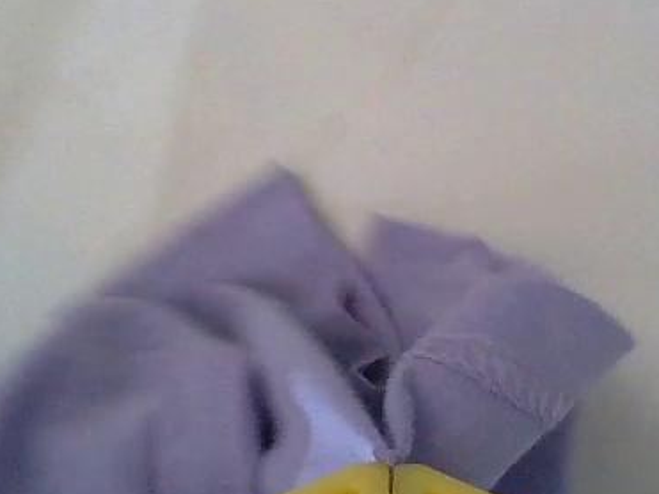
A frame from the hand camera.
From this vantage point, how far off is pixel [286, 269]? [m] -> 0.267m
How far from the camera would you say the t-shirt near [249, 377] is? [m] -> 0.209m
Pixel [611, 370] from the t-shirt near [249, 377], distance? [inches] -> 4.5in
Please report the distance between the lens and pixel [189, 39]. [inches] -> 13.2in
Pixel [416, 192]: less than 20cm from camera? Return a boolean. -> False
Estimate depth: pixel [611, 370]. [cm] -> 21.6cm
